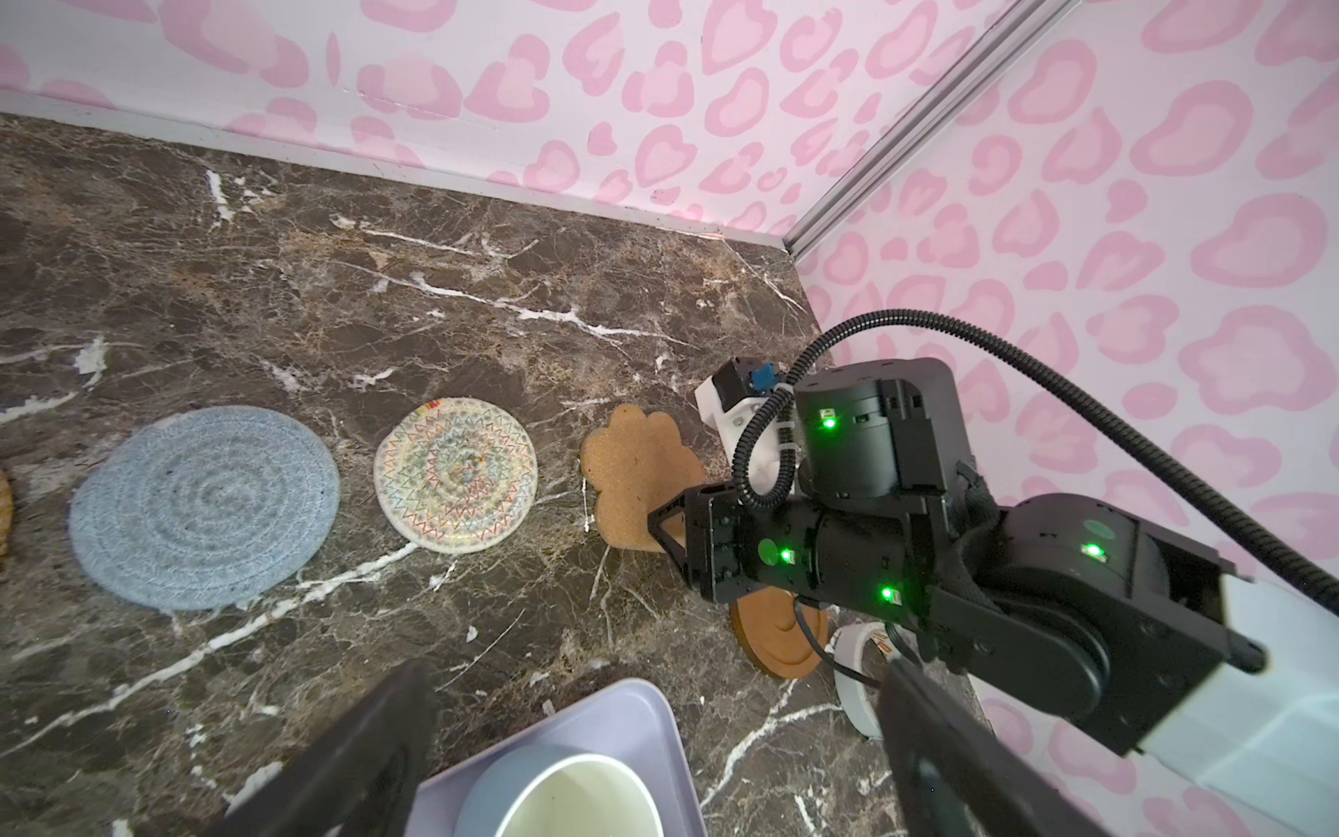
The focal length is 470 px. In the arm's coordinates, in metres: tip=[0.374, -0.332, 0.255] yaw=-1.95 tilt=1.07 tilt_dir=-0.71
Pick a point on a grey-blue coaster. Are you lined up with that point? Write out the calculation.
Grey-blue coaster: at (202, 513)
Spot straight below the gripper: (434, 699)
Offset right in the picture: about -0.135 m
Offset up in the picture: about 0.082 m
Picture right, in the arm's axes = (cos(yaw), sin(yaw)) = (cos(-1.95), sin(-1.95)) = (-0.370, -0.929)
Picture up, in the arm's axes = (-sin(yaw), cos(yaw)) = (0.929, -0.370)
Move = offset right * picture right + offset up * picture up = -0.135 * (-0.370, -0.929) + 0.082 * (0.929, -0.370) = (0.126, 0.095) m
Target = tip + move = (0.374, -0.332) + (0.126, 0.095) = (0.500, -0.237) m
Length of the move = sqrt(0.126^2 + 0.095^2) = 0.158 m
Lined up (within 0.02 m)? 0.158 >= 0.02, so no
